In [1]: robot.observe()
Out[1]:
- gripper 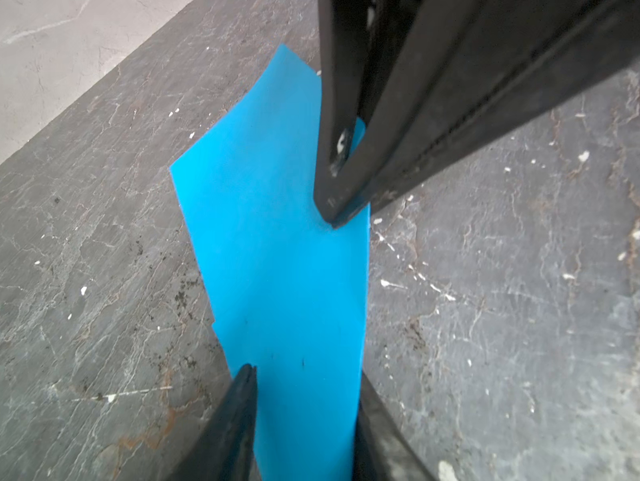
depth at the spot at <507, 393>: 0.102m
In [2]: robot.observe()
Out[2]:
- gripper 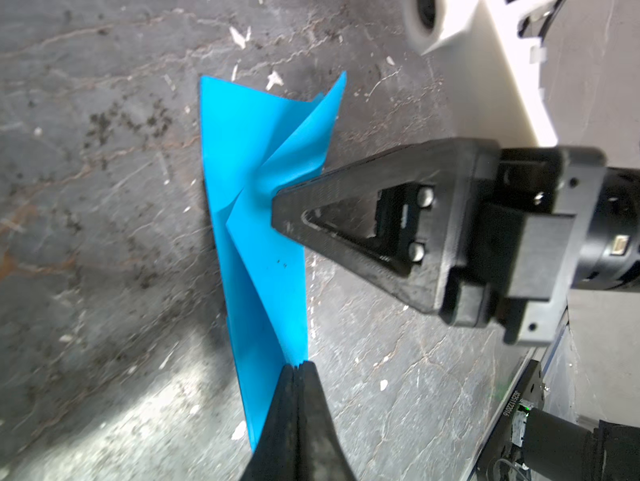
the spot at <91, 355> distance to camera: 0.094m
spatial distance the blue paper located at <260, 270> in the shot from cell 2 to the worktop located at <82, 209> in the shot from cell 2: 0.076m
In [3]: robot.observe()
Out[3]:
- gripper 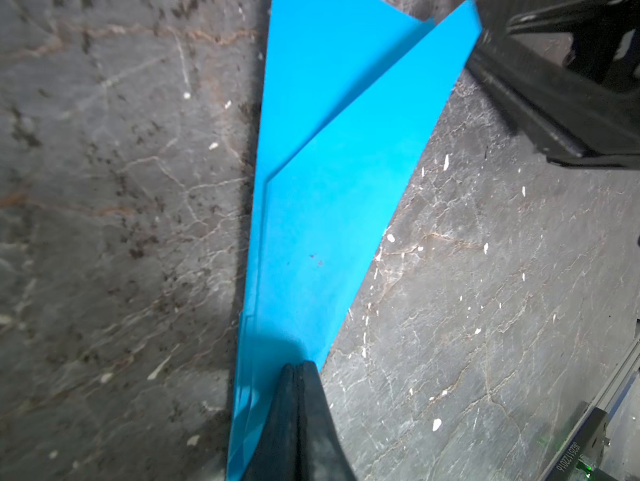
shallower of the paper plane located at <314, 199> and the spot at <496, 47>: the paper plane located at <314, 199>
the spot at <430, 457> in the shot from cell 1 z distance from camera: 0.098m
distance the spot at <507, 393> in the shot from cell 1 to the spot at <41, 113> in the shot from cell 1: 0.543m
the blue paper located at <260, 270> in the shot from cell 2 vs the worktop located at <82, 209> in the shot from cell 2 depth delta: 0.044m
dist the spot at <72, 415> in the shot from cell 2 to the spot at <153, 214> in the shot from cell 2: 0.072m
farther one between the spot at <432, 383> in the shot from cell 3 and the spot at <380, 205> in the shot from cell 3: the spot at <432, 383> in the shot from cell 3
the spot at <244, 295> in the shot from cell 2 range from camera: 0.129m
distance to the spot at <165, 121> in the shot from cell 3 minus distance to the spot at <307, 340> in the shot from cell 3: -0.029m
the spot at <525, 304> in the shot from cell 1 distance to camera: 0.113m
